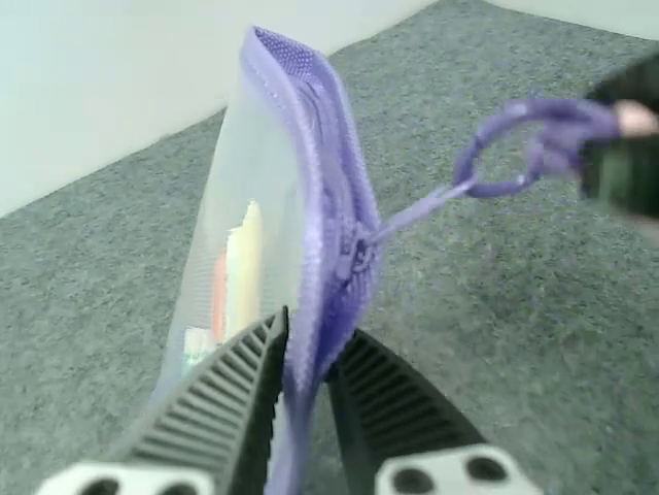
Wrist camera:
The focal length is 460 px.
farther from camera (the spot at <582, 356> vs the spot at <82, 40>) = The spot at <82, 40>.
farther from camera (the spot at <106, 404> vs the spot at <556, 236>) = The spot at <556, 236>.
farther from camera (the spot at <109, 356> vs the spot at <377, 147>) = The spot at <377, 147>.
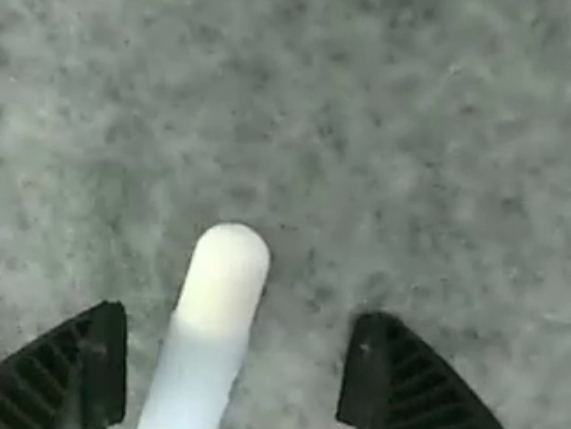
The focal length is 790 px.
farther from camera (the spot at <323, 339> vs the spot at <62, 389>) = The spot at <323, 339>.
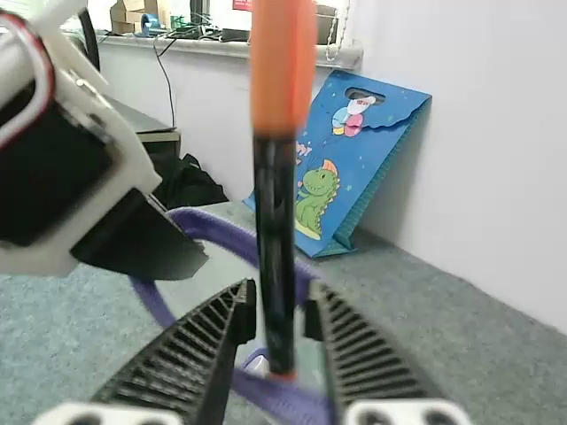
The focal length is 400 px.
farther from camera (the spot at <197, 29> vs the spot at <219, 96>) = The spot at <197, 29>.
